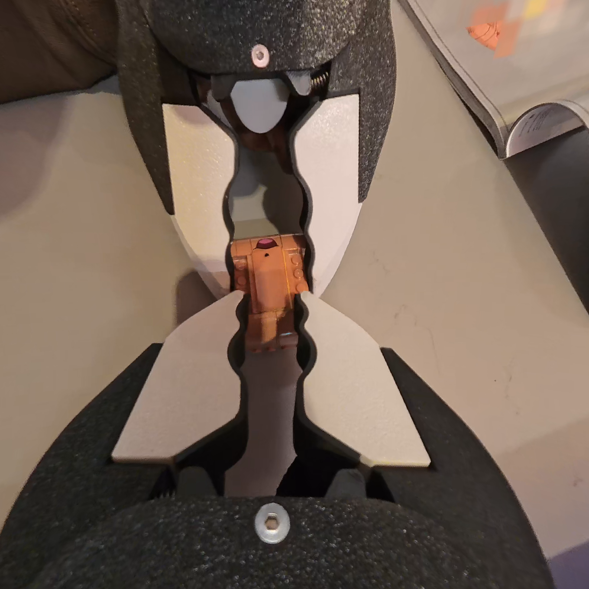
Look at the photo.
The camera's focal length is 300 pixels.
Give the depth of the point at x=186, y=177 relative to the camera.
123 mm
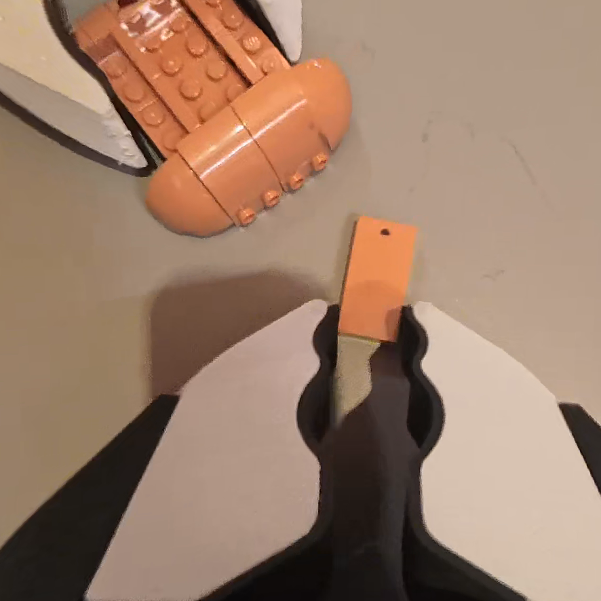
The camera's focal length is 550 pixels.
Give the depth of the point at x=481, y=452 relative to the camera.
80 mm
